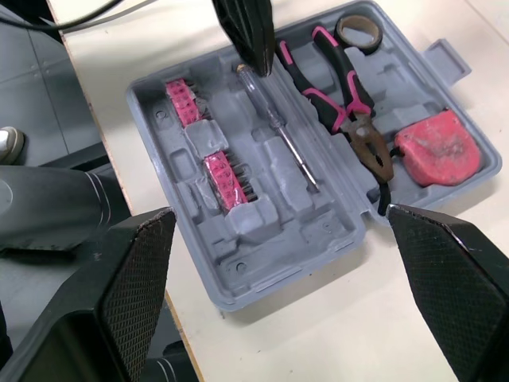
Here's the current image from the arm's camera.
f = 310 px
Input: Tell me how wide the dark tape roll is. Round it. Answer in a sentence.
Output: The real-world width of the dark tape roll is close to 4 cm.
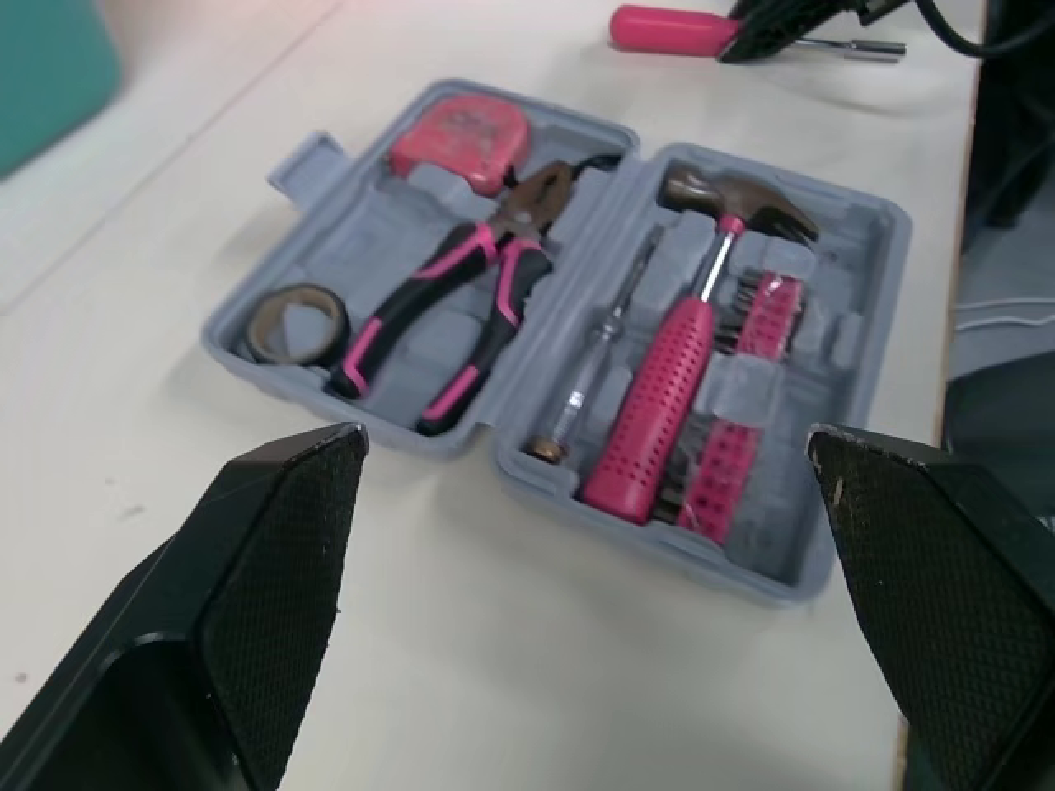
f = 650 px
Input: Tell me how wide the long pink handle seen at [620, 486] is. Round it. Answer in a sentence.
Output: The real-world width of the long pink handle seen at [620, 486] is close to 2 cm.
